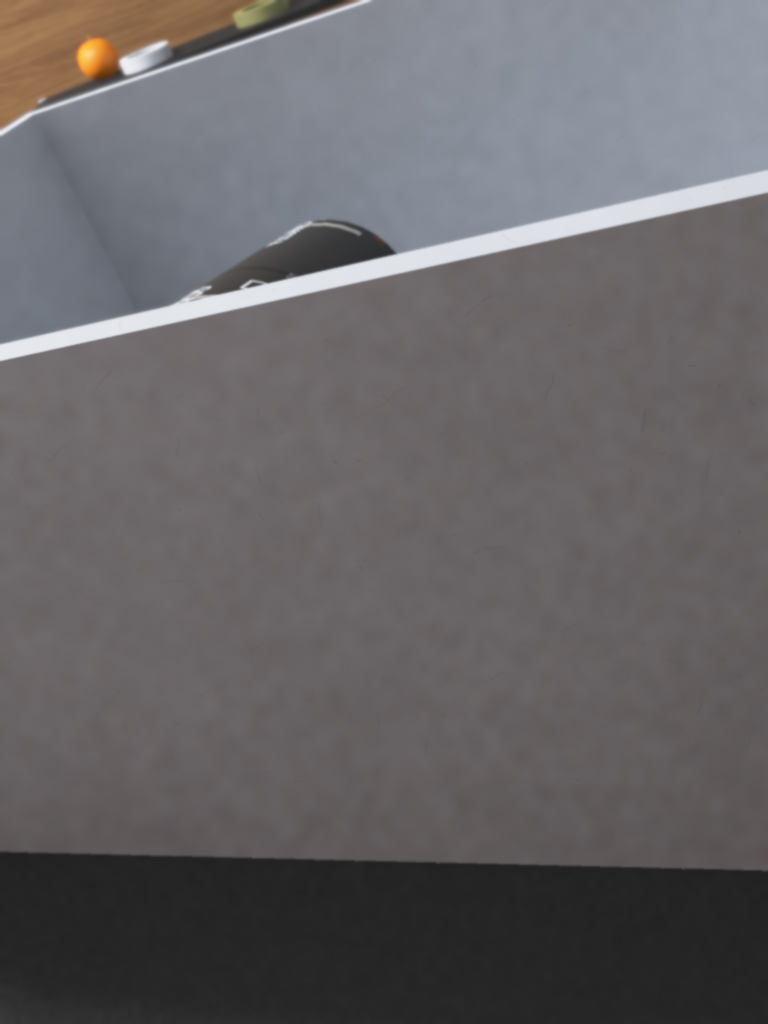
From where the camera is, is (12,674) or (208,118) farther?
(208,118)

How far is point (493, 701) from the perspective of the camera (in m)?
0.213

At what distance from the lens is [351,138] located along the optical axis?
0.435 m

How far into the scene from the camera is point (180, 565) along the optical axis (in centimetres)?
20.7

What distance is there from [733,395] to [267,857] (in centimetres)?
20.0

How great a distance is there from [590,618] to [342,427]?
0.064 metres

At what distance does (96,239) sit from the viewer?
497 millimetres

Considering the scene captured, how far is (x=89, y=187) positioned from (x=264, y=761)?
0.347 meters

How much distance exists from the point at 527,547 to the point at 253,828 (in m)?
0.140

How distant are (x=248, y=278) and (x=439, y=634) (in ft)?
0.460

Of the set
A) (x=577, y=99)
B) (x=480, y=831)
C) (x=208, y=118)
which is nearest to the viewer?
(x=480, y=831)

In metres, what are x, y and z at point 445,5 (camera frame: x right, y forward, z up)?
(0.025, 0.391, 0.209)

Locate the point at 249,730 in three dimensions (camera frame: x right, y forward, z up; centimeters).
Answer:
(-3.4, 24.2, -5.6)

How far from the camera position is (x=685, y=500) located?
16.7 cm

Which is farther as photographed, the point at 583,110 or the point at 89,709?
the point at 583,110

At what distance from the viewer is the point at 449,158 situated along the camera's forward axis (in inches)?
16.98

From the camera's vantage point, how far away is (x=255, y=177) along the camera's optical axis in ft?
1.501

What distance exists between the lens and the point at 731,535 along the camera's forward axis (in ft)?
0.556

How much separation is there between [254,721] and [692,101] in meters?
0.317

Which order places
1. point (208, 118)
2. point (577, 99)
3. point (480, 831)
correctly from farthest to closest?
point (208, 118) → point (577, 99) → point (480, 831)

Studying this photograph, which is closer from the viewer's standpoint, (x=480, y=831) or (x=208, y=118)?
(x=480, y=831)

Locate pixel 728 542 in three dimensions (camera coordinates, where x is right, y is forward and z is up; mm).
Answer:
(62, 171, -5)

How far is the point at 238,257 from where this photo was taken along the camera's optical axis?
1.599ft
